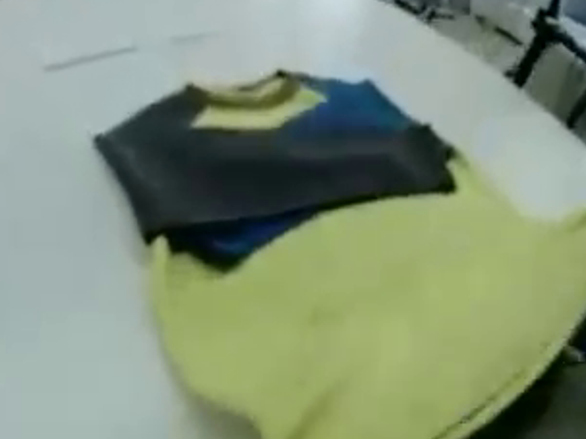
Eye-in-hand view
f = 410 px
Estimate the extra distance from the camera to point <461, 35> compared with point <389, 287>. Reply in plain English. Along the depth axis, point <461, 35> lies beyond point <389, 287> by 318.1 cm.
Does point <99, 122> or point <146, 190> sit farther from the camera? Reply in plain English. Of point <99, 122> and point <146, 190>, the one with the larger depth is point <99, 122>.
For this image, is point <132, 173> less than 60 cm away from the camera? Yep
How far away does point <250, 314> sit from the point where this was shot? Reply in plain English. In camera coordinates, point <250, 314> has a depth of 23.7 cm.
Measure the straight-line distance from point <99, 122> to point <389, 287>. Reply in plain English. The real-world distance between point <99, 122> and point <389, 287> is approximately 31.3 cm.
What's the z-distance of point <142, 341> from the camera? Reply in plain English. The camera depth at point <142, 341> is 22.8 cm.
